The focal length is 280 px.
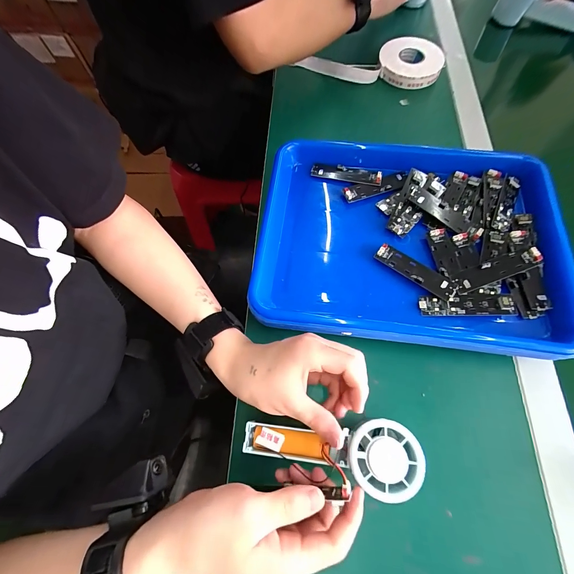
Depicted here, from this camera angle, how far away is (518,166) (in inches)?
13.75

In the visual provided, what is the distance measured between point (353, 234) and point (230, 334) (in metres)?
0.19

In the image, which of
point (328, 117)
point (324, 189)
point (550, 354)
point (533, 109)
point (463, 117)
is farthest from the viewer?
point (533, 109)

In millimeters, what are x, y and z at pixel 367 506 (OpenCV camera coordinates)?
(75, 203, 262)

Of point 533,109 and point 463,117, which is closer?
point 463,117

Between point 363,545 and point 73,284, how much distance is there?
359 mm

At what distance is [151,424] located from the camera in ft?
1.11

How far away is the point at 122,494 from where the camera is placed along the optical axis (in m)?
0.23

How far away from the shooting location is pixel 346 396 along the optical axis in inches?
9.84

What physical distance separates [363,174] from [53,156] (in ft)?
1.08

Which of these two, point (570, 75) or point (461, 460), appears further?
point (570, 75)

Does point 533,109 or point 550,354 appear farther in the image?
point 533,109

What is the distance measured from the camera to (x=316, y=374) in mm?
279

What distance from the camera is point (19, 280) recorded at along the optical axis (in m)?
0.21

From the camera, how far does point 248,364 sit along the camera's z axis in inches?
9.98

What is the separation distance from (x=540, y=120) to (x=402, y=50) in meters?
1.25

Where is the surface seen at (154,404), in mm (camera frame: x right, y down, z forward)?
(-158, 140, 337)

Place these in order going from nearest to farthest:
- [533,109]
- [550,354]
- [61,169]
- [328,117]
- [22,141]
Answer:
[22,141] → [61,169] → [550,354] → [328,117] → [533,109]

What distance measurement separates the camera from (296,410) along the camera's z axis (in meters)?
0.24

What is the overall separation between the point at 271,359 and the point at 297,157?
10.81 inches

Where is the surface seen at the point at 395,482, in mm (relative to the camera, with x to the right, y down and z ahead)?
(85, 153, 220)

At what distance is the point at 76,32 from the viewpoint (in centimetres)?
93.0

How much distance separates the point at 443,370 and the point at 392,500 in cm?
14.2
